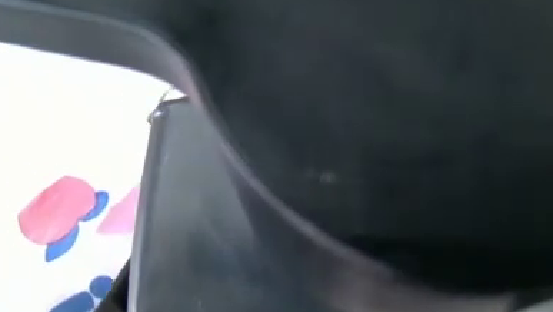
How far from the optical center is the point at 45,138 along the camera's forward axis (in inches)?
5.93

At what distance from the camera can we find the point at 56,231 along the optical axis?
16.3cm

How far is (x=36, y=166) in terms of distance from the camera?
0.152 meters

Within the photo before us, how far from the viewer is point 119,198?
173mm

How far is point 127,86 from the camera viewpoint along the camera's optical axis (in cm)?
15.5

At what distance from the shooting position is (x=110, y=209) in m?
0.173

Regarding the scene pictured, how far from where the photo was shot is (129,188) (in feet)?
0.568

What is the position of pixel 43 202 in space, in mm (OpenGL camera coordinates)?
(-76, -15, -156)

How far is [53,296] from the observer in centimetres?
17.3

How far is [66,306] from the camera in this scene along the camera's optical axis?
177mm
